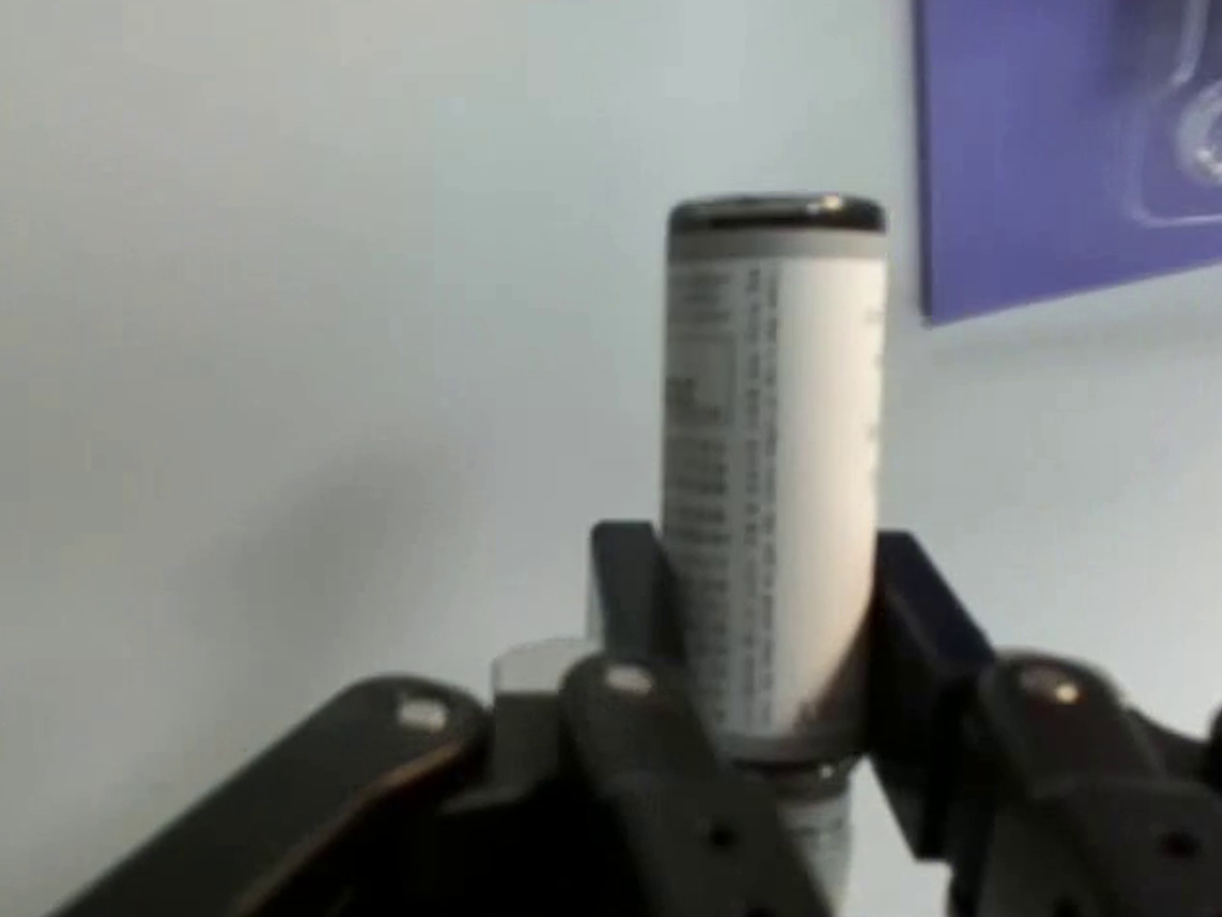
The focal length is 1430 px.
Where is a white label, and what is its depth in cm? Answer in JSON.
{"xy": [777, 322], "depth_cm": 14.7}
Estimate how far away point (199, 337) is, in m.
0.240
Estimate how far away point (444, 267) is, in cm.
24.5
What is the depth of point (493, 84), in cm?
23.4
